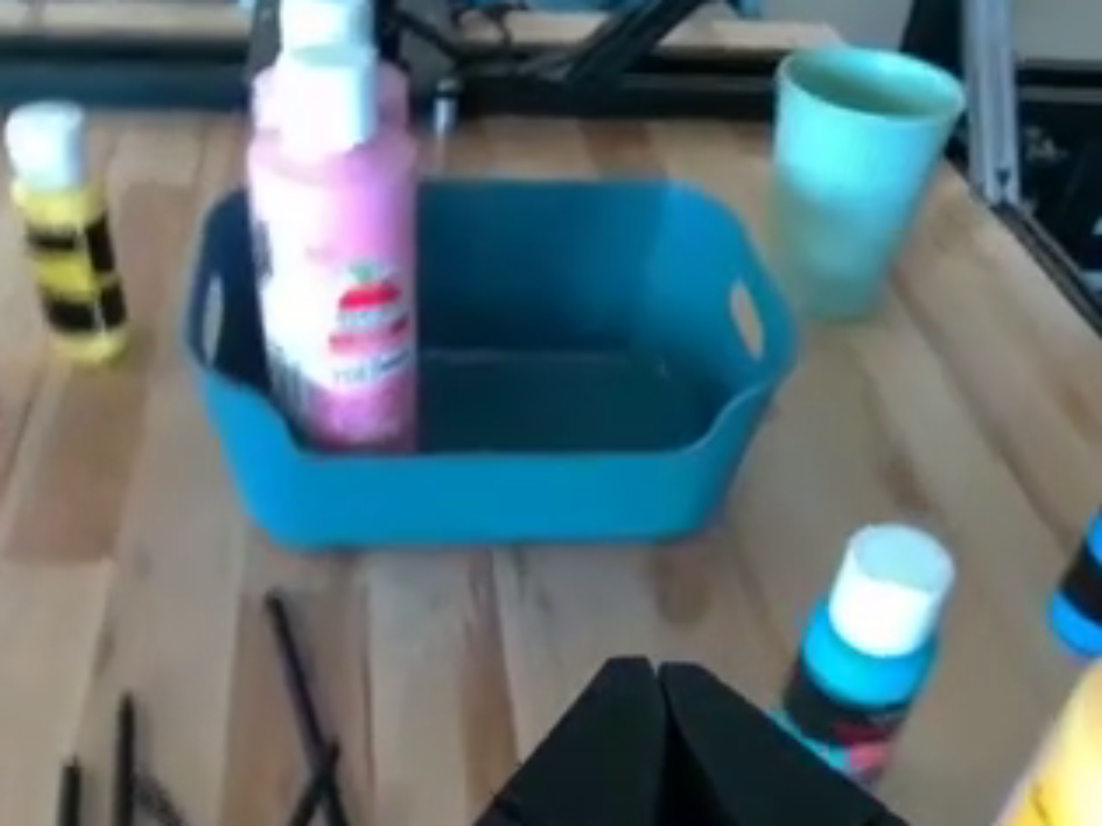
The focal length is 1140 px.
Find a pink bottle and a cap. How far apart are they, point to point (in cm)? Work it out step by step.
Pink bottle: at (334, 159), depth: about 32.0 cm
Cap: at (893, 575), depth: about 27.6 cm
Difference in the image plane: about 18.6 cm
Depth difference = 32.0 - 27.6 = 4.4 cm
Total distance = sqrt(difference in the image plane^2 + depth difference^2) = sqrt(18.6^2 + 4.4^2) = 19.1 cm
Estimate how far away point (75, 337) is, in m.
0.467
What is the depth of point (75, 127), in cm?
42.3
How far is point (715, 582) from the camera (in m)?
0.412
